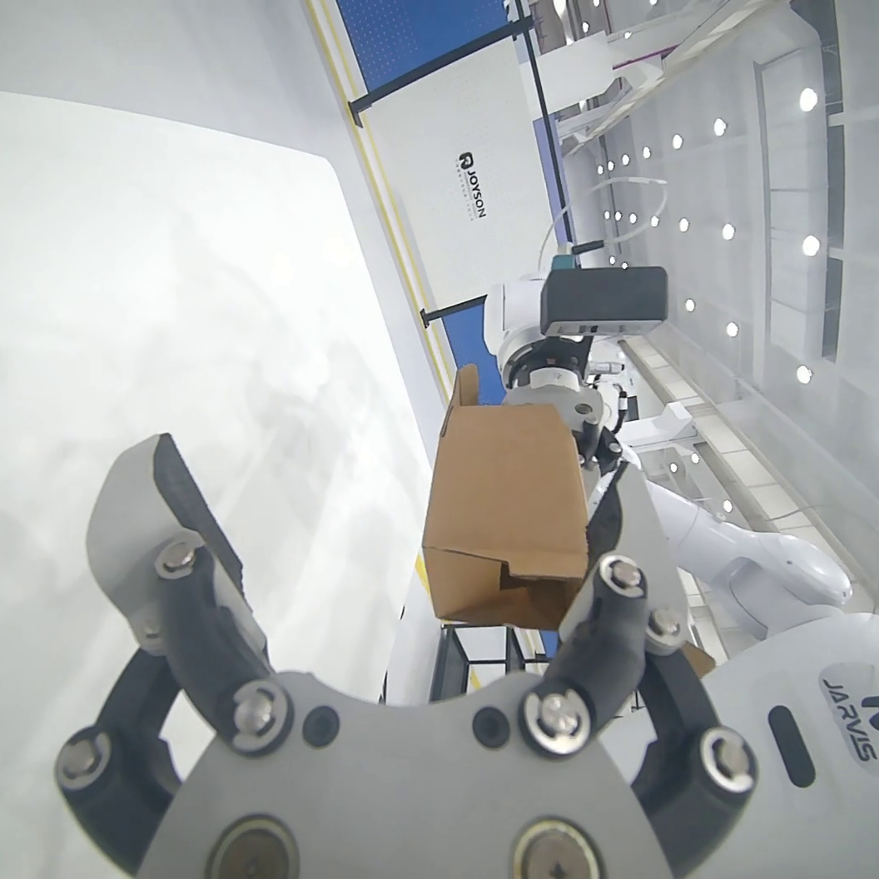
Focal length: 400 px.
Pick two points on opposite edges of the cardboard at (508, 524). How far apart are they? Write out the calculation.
Real span ≈ 13.4 cm
Edges: (495, 623), (524, 405)
Span in the image = √((524 - 495)² + (623 - 405)²) = 220 px
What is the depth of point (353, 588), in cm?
45.7
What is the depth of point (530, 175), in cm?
250.2
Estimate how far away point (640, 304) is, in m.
0.22
